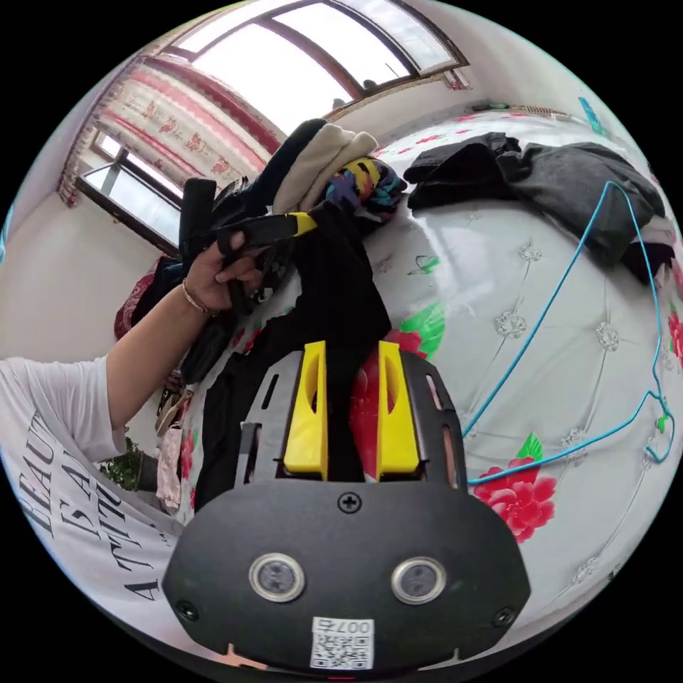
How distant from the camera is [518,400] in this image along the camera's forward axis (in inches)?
5.61

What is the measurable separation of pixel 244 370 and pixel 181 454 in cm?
60.2

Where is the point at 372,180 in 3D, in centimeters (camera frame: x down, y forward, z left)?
(-32.0, 29.8, -5.6)

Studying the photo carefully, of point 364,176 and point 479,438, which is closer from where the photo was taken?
point 479,438

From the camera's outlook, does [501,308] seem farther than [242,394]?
No

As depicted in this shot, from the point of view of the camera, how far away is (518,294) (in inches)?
7.05

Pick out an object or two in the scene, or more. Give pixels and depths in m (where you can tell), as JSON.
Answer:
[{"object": "blue wire hanger", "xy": [548, 306]}, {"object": "bed cover", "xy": [498, 235], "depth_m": 0.225}, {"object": "black short-sleeve shirt", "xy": [334, 299]}]

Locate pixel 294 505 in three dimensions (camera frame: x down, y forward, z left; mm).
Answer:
(42, 43, 13)

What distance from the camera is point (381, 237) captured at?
1.321ft

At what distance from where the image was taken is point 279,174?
1.046ft

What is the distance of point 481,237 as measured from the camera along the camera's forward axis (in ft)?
0.801

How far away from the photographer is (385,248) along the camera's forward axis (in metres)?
0.375

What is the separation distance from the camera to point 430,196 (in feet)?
1.079

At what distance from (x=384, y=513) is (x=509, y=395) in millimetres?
186

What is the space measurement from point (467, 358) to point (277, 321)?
1.300 feet

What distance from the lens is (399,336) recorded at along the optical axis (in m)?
0.260

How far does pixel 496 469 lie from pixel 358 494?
0.174 meters

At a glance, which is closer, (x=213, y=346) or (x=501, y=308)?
(x=501, y=308)
